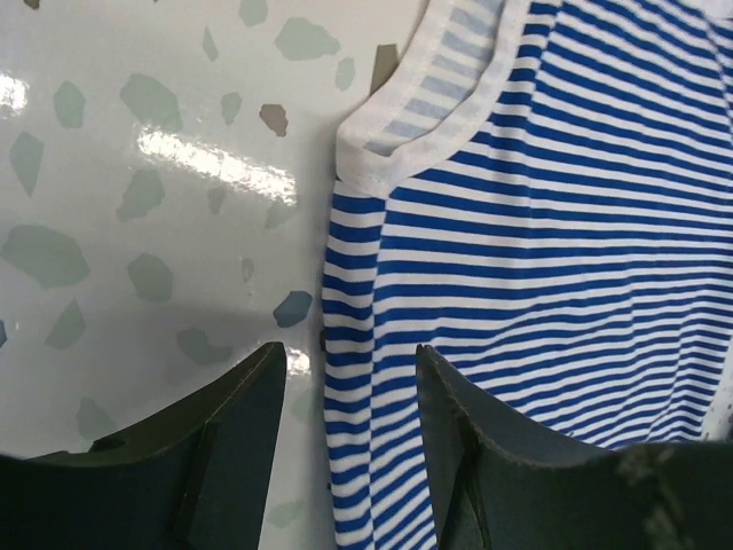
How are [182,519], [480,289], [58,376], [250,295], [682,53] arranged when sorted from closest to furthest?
[182,519] < [58,376] < [250,295] < [480,289] < [682,53]

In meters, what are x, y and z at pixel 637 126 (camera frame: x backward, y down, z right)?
(-0.256, -0.088, 0.153)

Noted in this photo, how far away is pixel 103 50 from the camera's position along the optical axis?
117mm

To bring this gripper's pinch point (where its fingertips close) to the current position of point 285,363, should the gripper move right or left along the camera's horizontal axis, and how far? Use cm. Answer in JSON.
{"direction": "left", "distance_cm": 2.0}

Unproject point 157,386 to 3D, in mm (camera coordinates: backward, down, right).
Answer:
(-142, 35, -69)

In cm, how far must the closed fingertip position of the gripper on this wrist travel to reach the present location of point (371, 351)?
2.6

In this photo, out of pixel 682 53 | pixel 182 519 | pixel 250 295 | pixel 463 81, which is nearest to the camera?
pixel 182 519

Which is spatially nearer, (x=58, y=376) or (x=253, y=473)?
(x=253, y=473)

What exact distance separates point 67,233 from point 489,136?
163 mm

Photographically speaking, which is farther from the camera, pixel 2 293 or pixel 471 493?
pixel 2 293

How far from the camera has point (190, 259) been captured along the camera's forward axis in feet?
0.46

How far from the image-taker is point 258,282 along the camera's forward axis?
153 millimetres

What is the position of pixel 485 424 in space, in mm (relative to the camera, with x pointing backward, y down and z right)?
(-81, 27, 20)

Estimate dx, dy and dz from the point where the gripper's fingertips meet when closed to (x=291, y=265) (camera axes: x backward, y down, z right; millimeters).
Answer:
(-11, -29, -21)

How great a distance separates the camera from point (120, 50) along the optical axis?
0.12m

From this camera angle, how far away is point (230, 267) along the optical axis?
147mm

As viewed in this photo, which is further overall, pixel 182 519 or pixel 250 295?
pixel 250 295

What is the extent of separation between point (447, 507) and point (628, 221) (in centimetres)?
24.5

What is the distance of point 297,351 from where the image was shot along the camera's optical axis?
0.17m

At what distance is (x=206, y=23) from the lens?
0.422ft

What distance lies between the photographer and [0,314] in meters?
0.12

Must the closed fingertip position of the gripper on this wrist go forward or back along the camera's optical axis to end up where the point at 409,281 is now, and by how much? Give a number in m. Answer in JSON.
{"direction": "forward", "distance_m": 0.040}

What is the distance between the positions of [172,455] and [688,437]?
0.46 meters

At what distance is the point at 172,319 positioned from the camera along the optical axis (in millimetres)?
141

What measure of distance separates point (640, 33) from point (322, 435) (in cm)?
26.5

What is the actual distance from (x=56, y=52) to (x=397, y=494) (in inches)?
8.11

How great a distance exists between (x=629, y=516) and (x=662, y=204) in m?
0.31
